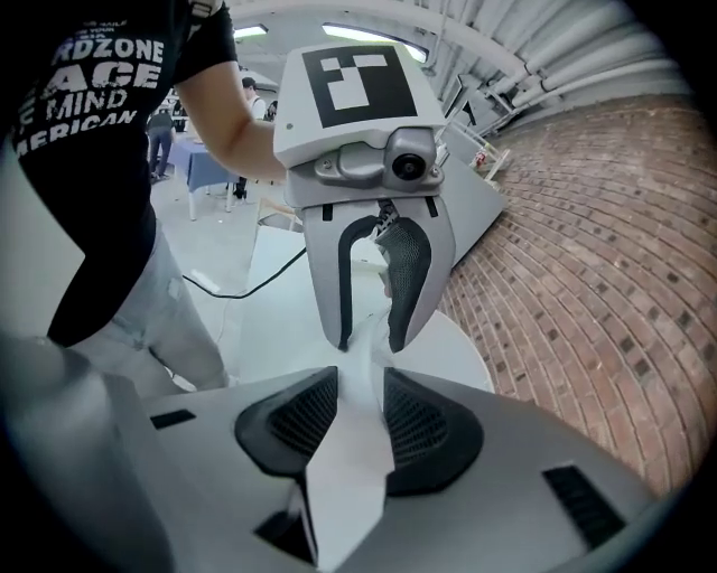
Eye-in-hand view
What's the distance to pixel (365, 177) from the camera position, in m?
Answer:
0.096 metres.
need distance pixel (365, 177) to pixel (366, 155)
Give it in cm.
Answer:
1.5 centimetres.
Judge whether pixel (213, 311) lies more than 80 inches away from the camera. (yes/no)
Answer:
No.
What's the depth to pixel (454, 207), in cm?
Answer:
93.1 centimetres.
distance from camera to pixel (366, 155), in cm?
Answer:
9.2 centimetres.
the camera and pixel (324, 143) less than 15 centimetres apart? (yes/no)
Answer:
Yes.
